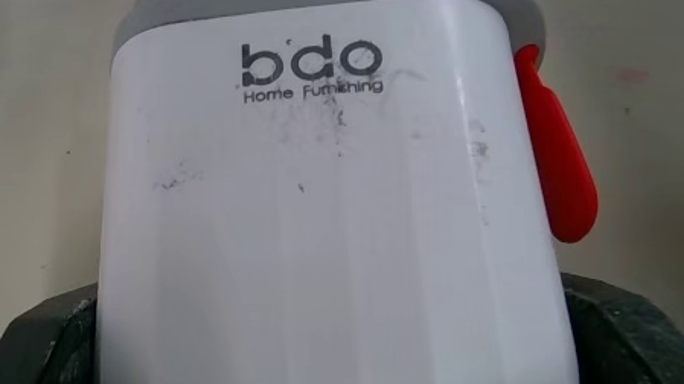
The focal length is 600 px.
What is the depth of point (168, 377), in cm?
7.1
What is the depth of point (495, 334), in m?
0.07
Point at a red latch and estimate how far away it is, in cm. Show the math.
Pixel: (561, 165)
Edges: (537, 47), (580, 238)
Span in the image = √((580 - 537)² + (238 - 47)²) = 196 px
Real span ≈ 3.2 cm
Distance from the camera = focal length · real span / span in the image = 600 · 3.2 / 196 = 9.8 cm
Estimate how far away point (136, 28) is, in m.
0.10
